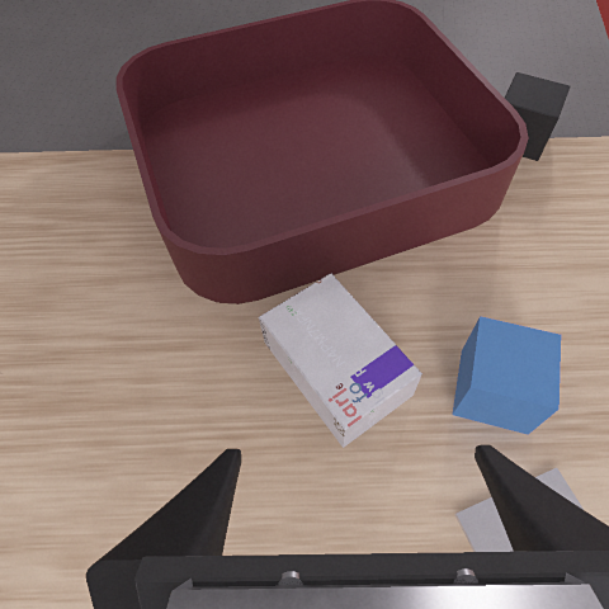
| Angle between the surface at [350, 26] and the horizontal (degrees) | 90° |
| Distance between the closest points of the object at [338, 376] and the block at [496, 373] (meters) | 0.02 m |
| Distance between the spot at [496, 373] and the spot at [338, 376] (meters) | 0.07 m |
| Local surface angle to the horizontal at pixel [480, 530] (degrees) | 0° |
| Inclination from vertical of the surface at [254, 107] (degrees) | 90° |
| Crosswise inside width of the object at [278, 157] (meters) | 0.18 m |
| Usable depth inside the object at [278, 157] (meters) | 0.04 m |
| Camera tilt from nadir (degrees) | 31° |
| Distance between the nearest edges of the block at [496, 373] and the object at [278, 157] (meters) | 0.07 m |
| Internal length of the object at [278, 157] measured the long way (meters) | 0.20 m |
